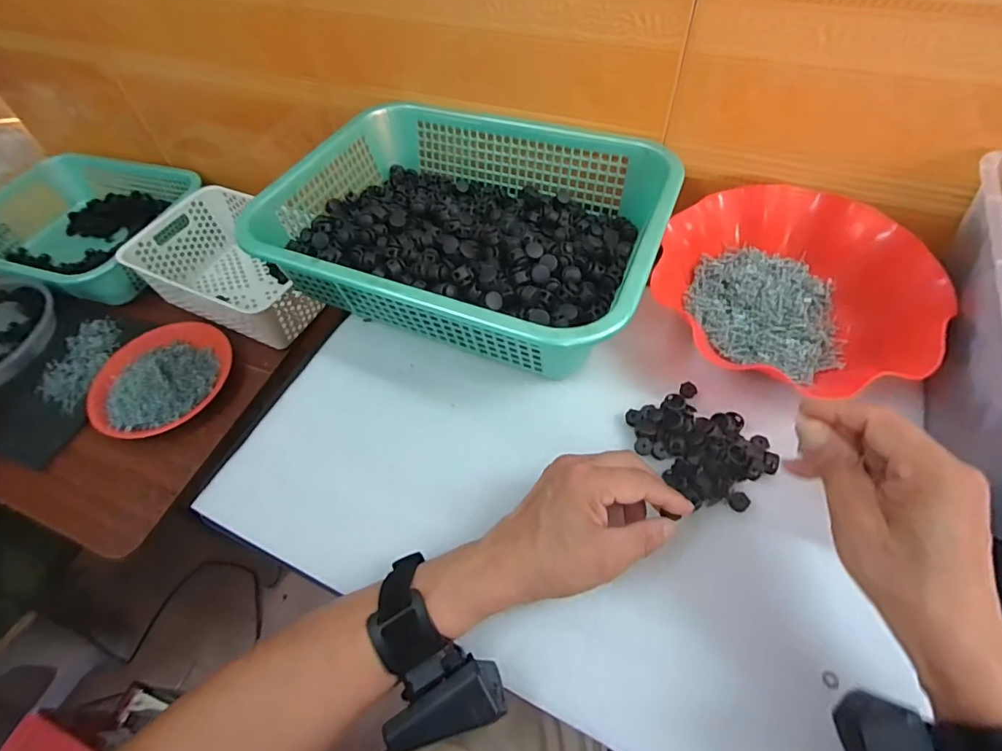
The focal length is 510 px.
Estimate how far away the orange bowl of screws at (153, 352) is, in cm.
73.8
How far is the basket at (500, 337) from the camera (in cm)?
53.2
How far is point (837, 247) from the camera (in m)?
0.433
